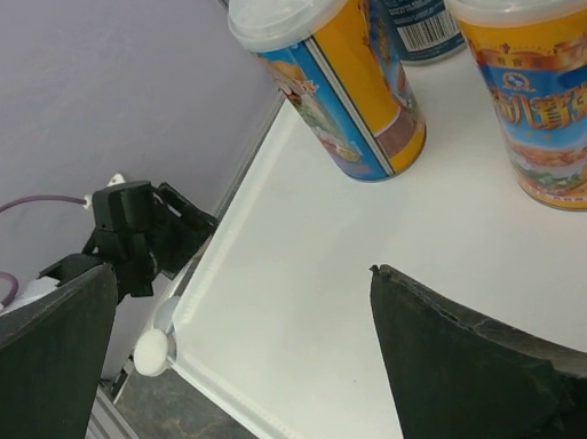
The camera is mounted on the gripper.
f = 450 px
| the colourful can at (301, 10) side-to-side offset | Right: 1.0 in. |
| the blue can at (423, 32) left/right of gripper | Right. |
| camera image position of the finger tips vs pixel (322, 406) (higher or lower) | Higher. |
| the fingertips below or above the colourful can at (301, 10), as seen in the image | Below. |
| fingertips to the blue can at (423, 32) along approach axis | 7.8 in. |
